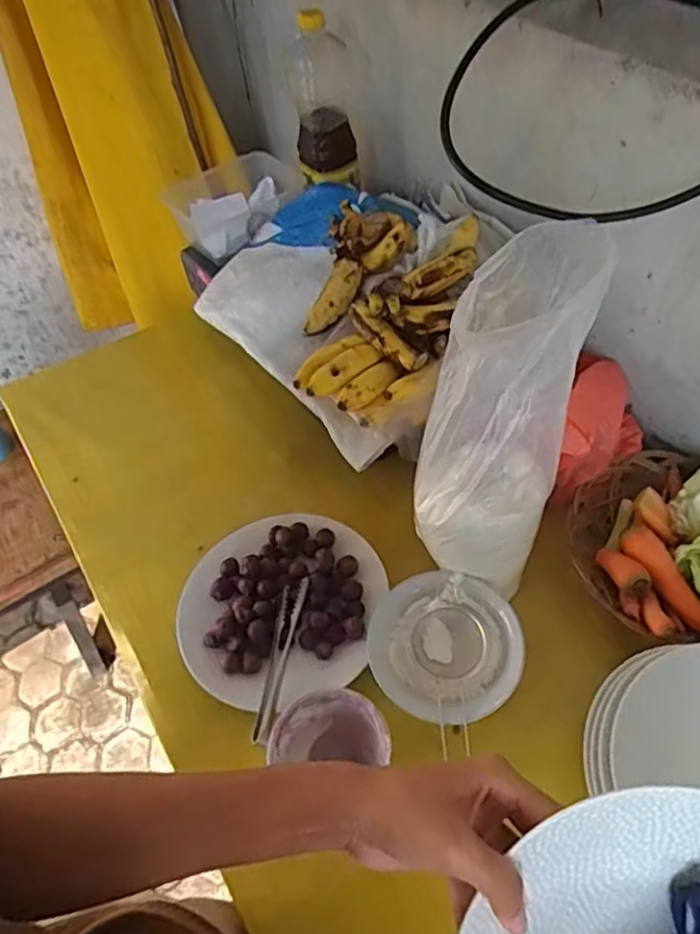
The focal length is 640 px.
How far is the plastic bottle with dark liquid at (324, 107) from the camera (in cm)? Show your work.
Endpoints: (310, 8), (331, 183)
True span: about 22.6 cm
Span in the image = sqrt((331 - 310)^2 + (183 - 8)^2) = 176 px
Depth = focal length * true span / span in the image = 640 * 22.6 / 176 = 82.2 cm
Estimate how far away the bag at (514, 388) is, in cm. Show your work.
Endpoints: (552, 222), (456, 573)
True span: about 31.2 cm
Span in the image = sqrt((552 - 456)^2 + (573 - 222)^2) = 364 px
Depth = focal length * true span / span in the image = 640 * 31.2 / 364 = 54.9 cm
